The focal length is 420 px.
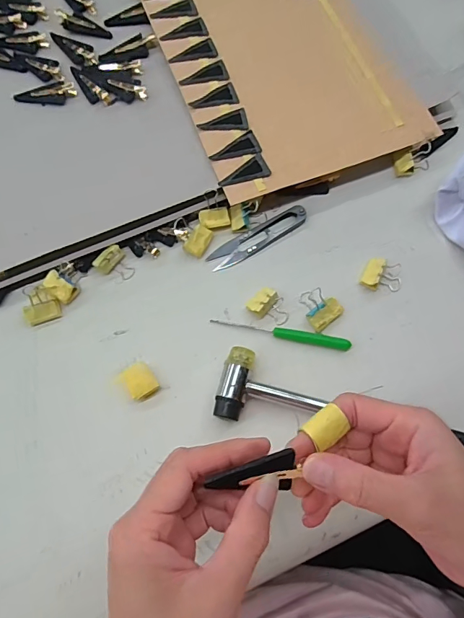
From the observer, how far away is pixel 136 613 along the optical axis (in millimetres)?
180

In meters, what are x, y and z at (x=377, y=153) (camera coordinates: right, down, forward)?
(0.137, -0.146, 0.396)

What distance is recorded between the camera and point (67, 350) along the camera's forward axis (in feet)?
1.224

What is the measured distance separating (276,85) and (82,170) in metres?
0.208

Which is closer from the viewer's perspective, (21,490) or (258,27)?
(21,490)

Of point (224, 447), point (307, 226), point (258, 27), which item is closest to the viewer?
point (224, 447)

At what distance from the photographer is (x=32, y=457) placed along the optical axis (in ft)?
1.132

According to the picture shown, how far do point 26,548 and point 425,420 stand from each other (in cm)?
31.2

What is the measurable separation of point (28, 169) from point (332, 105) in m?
0.303

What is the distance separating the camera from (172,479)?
0.208 m

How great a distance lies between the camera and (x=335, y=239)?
39.3 cm

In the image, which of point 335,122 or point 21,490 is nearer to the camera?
point 21,490

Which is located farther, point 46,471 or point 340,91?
point 340,91

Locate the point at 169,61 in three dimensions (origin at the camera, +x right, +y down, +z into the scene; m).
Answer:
(-0.061, -0.245, 0.426)

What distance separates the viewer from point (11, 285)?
391 millimetres

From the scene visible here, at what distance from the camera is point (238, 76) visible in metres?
0.420

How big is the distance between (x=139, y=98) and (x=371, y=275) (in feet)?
0.939

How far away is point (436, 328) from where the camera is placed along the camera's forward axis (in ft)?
1.204

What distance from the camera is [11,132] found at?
420mm

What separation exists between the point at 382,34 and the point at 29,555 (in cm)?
59.2

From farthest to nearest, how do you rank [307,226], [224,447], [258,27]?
[258,27]
[307,226]
[224,447]

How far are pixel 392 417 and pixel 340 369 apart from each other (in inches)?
4.98

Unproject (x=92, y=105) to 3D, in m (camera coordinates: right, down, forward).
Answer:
(-0.138, -0.202, 0.426)
